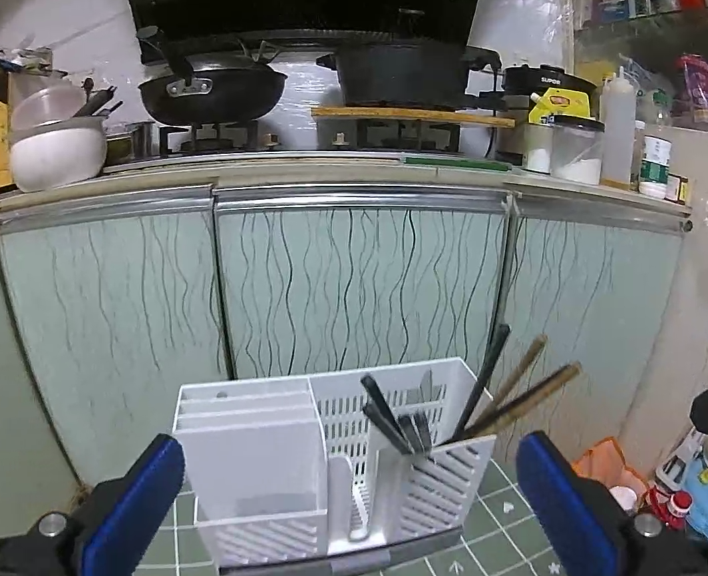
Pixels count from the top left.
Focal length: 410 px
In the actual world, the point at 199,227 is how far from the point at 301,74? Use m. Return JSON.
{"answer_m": 0.681}
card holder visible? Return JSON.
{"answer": false}
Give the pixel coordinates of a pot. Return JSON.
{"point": [402, 73]}
